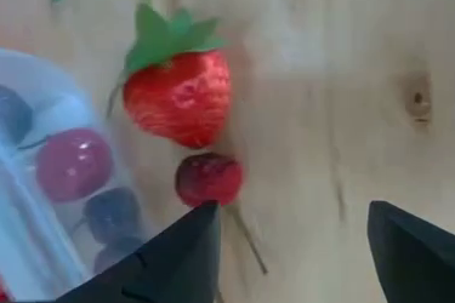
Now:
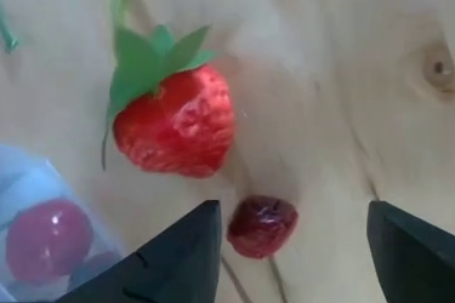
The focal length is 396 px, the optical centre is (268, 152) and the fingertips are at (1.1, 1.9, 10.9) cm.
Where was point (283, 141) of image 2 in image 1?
[268, 131]
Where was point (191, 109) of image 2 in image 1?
[190, 86]
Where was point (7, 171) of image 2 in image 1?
[49, 93]
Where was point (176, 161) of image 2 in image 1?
[169, 127]
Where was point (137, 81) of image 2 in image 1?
[150, 52]
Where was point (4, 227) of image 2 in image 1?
[35, 145]
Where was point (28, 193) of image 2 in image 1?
[60, 118]
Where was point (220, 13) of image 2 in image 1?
[237, 9]
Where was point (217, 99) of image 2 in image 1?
[215, 83]
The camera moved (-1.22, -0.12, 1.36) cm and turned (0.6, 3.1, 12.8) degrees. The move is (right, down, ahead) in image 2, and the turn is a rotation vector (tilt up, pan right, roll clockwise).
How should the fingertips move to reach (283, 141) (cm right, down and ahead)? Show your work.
Match in image 1: (268, 131)
Lens distortion: small
With the camera's turn undone = (268, 131) rotated by (-0.6, -3.1, -12.8) degrees = (243, 138)
Parallax in x = 243 - 283 = -40 px
Pixels from centre = 243 - 268 = -25 px
Depth = (focal length * move right - pixels from centre * move ahead) / parallax = (396 * (-1.22) - (-25) * 1.36) / (-40) = (-483.12 - (-34)) / (-40) = -449.12 / (-40) = 11.2 cm
Right of the camera = (x - centre x) * depth / focal length = (283 - 268) * 11.2 / 396 = 0.4 cm
Down from the camera = (y - centre y) * depth / focal length = (141 - 152) * 11.2 / 396 = -0.3 cm
Offset = (right, down, depth) - fingertips = (0.4, -0.3, 11.2) - (1.1, 1.9, 10.9) = (-0.7, -2.2, 0.3) cm
Between the fingers? no
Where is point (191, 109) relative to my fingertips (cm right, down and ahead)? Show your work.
Match in image 1: (190, 86)
Lens distortion: small
With the camera's turn undone = (190, 86) rotated by (-0.6, -3.1, -12.8) degrees = (155, 111)
Parallax in x = 155 - 191 = -36 px
Pixels from centre = 155 - 268 = -113 px
Depth = (focal length * move right - pixels from centre * move ahead) / parallax = (396 * (-1.22) - (-113) * 1.36) / (-36) = (-483.12 - (-153.68)) / (-36) = -329.44 / (-36) = 9.2 cm
Right of the camera = (x - centre x) * depth / focal length = (191 - 268) * 9.2 / 396 = -1.8 cm
Down from the camera = (y - centre y) * depth / focal length = (109 - 152) * 9.2 / 396 = -1.0 cm
Offset = (right, down, depth) - fingertips = (-1.8, -1.0, 9.2) - (1.1, 1.9, 10.9) = (-2.9, -2.9, -1.7) cm
Between the fingers? no
